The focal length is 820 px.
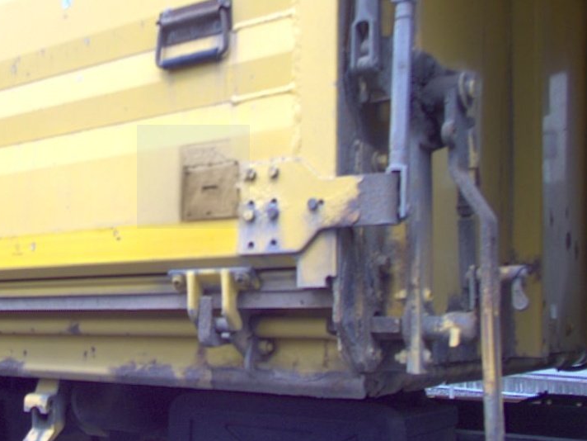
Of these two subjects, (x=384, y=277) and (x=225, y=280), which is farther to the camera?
(x=225, y=280)

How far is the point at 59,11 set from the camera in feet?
4.54

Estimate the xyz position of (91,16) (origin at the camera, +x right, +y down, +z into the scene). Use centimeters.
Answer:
(-34, -34, 140)

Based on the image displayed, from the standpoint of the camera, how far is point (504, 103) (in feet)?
4.43

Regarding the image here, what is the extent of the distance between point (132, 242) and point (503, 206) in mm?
704

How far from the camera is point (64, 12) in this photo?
1.42 m

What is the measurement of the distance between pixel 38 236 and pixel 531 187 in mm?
991

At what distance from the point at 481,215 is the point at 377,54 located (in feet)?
1.07

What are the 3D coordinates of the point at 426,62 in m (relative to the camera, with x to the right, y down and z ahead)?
(0.16, -0.20, 1.19)

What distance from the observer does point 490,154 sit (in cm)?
139

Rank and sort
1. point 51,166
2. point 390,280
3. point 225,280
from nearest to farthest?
1. point 390,280
2. point 225,280
3. point 51,166

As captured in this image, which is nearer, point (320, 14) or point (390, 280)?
point (390, 280)

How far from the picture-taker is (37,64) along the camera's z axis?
5.77 feet

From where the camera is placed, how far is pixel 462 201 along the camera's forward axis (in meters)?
1.38

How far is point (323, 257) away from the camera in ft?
4.22

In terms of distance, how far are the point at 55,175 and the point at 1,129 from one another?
0.57 ft

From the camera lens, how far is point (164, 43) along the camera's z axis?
1385 millimetres

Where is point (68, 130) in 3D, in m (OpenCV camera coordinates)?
(-0.48, -0.19, 1.74)

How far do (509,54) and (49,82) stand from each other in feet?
2.41

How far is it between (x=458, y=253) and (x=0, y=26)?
2.81ft

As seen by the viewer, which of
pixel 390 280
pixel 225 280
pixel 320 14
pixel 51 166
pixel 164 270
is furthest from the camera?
pixel 51 166

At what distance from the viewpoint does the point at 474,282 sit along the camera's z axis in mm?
1097

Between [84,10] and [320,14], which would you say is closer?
[320,14]
